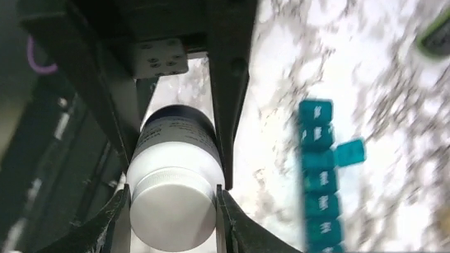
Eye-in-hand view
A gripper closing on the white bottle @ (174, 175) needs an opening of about 4.5 cm.
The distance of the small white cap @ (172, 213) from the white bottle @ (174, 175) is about 1.7 cm.
